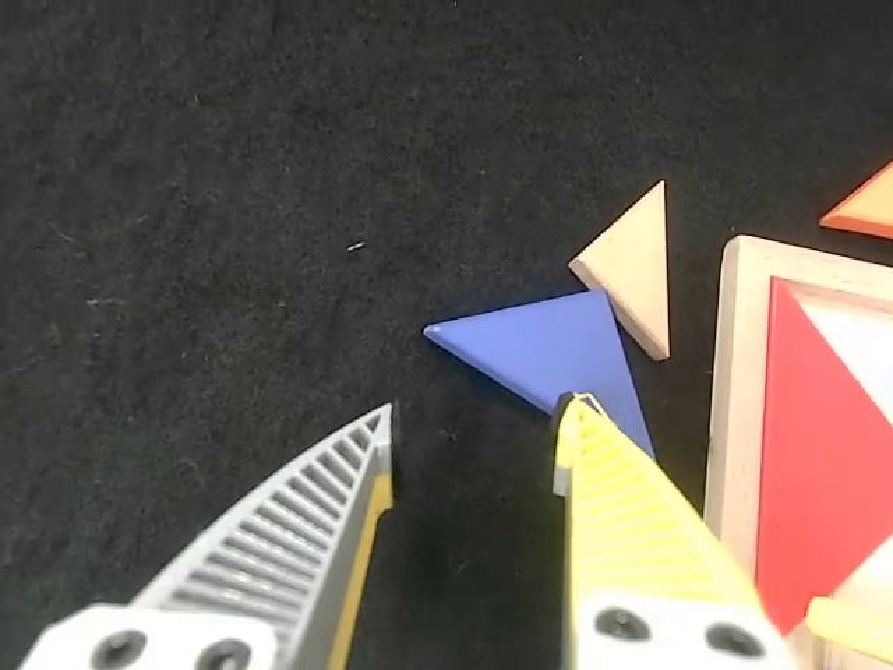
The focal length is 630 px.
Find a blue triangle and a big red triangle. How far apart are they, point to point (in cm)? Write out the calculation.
Blue triangle: pixel (544, 349), depth ~ 15.7 cm
Big red triangle: pixel (826, 485), depth ~ 16.1 cm
Gap in the image plane ~ 7.9 cm
Depth gap = 16.1 - 15.7 = 0.4 cm
Straight-line distance = sqrt(gap in the image plane**2 + depth gap**2) = sqrt(7.9**2 + 0.4**2) = 7.9 cm
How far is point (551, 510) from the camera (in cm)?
15.6
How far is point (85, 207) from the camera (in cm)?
15.6
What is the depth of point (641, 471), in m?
0.111
